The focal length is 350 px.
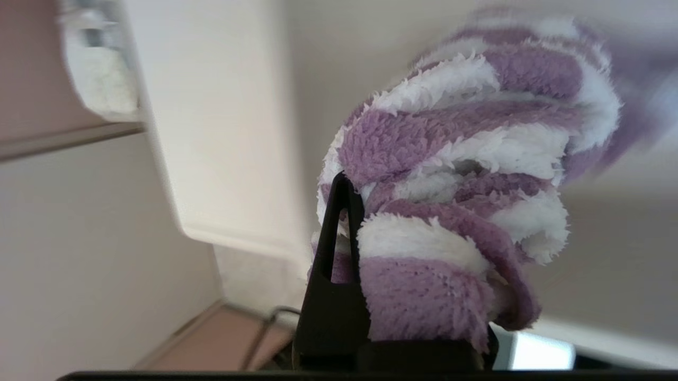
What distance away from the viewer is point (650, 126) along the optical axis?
221 millimetres

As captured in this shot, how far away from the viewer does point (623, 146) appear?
0.753ft

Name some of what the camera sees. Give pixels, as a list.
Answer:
- towel (455, 157)

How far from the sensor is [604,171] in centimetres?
23.8

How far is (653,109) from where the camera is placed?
21.8 centimetres

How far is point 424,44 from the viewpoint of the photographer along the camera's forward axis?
265 mm

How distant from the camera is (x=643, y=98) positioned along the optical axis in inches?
8.61

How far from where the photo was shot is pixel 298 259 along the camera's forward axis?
13.78 inches
